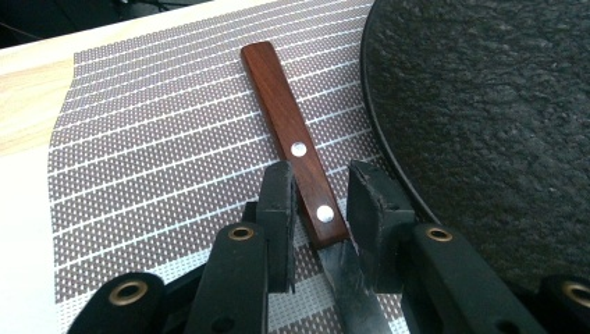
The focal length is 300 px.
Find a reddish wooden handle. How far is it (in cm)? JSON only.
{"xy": [285, 121], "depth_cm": 10.9}
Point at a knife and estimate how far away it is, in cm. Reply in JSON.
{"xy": [363, 319], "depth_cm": 8.3}
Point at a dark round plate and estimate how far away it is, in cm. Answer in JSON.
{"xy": [476, 66], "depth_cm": 13.3}
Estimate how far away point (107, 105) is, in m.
0.141
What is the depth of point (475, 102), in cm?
12.5
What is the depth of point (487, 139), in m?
0.117
